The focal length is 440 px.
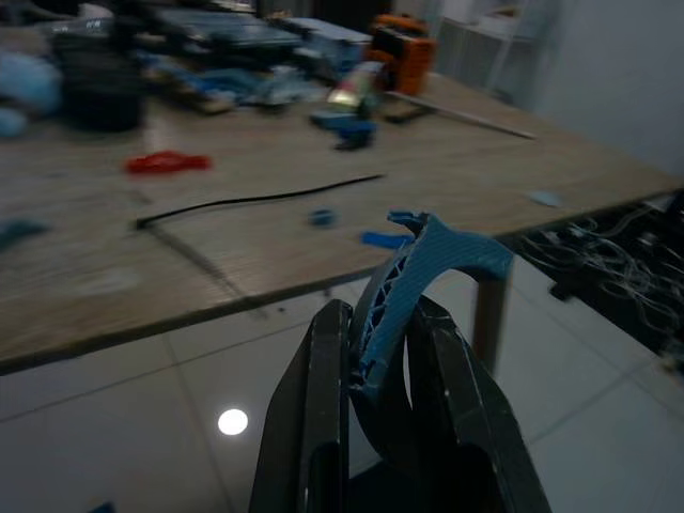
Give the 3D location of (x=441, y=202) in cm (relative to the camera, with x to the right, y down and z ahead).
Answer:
(8.3, -4.6, 38.2)

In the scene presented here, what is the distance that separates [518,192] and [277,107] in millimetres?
293

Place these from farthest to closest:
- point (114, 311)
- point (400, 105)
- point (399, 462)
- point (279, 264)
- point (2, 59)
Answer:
point (400, 105)
point (2, 59)
point (279, 264)
point (114, 311)
point (399, 462)

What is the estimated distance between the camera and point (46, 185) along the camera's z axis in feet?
1.017

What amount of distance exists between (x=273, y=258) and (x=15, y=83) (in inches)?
11.12

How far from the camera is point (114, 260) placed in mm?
258

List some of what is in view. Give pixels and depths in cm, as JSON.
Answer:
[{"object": "blue scrap", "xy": [418, 280], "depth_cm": 9.7}]

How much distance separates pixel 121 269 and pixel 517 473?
0.810 feet

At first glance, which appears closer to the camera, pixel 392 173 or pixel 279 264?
pixel 279 264

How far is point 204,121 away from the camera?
1.485ft

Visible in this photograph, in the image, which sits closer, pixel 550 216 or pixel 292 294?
pixel 292 294

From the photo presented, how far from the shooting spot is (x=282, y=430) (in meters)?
0.070

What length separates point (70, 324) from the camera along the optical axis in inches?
8.45

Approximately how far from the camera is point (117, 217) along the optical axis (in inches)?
11.50

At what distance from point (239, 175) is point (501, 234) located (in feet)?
0.726

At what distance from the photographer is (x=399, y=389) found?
8.8 centimetres

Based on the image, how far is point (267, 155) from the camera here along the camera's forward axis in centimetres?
40.8

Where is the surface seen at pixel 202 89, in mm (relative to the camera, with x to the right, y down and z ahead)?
(-158, -182, 475)
